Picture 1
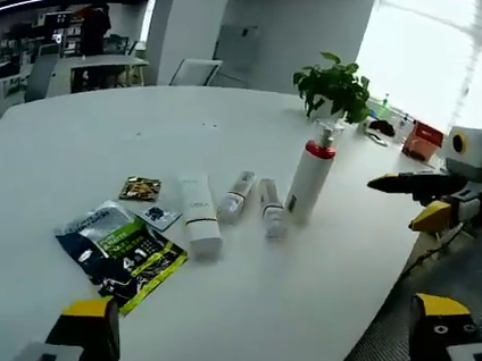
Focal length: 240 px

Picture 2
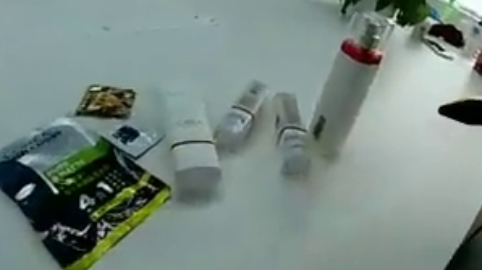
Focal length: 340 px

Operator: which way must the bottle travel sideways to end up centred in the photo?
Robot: Left.
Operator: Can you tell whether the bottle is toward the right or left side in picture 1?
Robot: Right.
